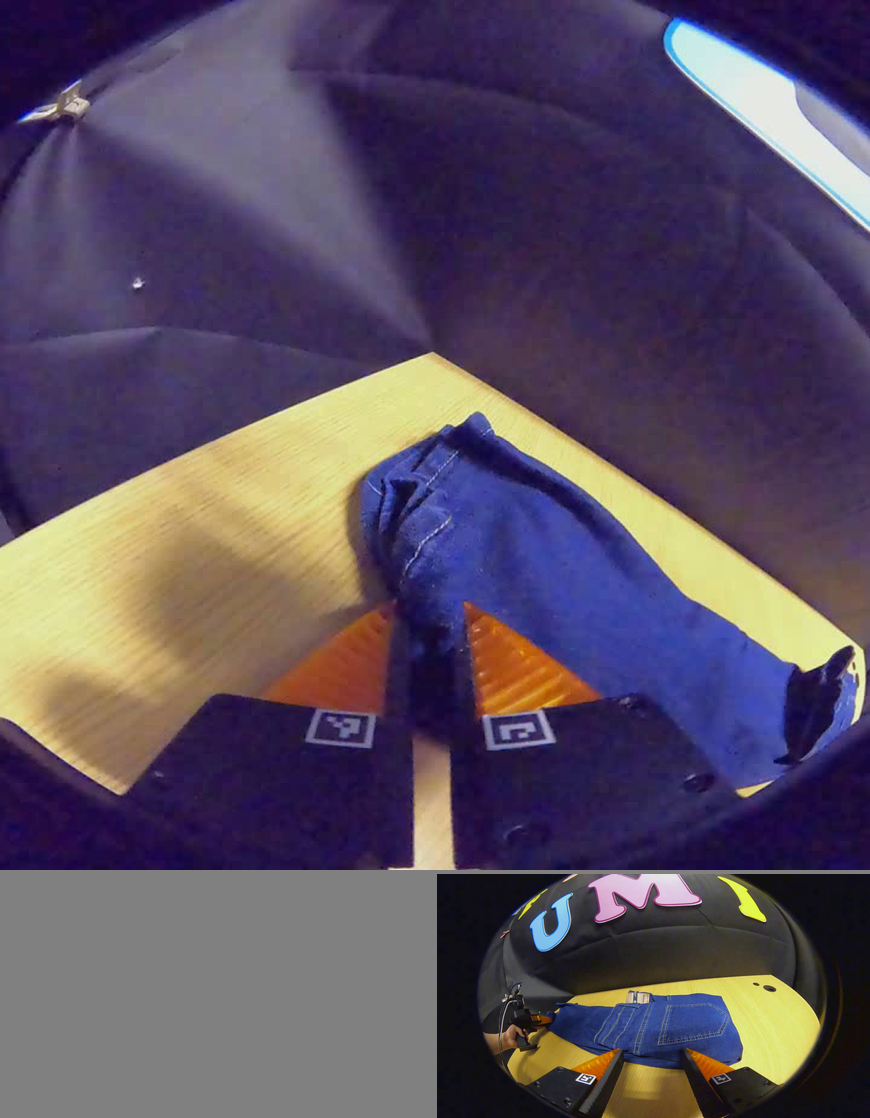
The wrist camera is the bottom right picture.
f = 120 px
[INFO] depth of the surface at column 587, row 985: 53.5 cm
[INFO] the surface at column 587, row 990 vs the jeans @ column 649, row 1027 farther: the surface at column 587, row 990
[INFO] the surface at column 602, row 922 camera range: 30.6 cm
